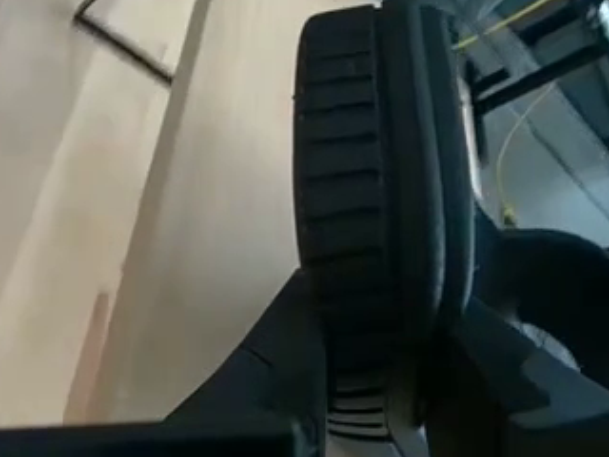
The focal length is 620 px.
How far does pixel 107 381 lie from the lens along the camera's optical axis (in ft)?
0.499

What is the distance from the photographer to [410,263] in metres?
0.083

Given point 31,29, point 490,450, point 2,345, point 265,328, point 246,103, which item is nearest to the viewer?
point 490,450

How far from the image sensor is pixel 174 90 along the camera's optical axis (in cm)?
20.8

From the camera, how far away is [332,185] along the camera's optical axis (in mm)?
86

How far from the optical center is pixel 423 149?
3.35 inches

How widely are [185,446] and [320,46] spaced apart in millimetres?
71

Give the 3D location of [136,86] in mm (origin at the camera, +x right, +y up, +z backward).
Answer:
(-106, 90, -388)

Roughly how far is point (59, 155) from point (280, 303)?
0.276 meters

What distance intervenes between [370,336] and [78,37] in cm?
34.2

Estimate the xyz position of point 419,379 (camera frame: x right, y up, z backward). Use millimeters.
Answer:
(16, -21, -85)

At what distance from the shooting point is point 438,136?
0.286ft

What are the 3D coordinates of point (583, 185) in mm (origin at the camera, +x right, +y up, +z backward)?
(2085, 323, -4545)

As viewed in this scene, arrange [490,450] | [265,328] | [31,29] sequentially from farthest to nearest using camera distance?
[31,29]
[265,328]
[490,450]

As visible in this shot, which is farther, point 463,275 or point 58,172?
point 58,172

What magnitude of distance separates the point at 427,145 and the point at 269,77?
16.3 centimetres

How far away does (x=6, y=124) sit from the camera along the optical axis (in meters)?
0.314

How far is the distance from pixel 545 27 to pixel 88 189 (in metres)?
4.485

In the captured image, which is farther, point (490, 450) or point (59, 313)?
point (59, 313)

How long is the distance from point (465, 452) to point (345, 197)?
3.5 cm

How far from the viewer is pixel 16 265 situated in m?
0.294

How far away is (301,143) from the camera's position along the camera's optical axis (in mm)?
88

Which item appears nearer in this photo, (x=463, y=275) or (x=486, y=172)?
(x=463, y=275)
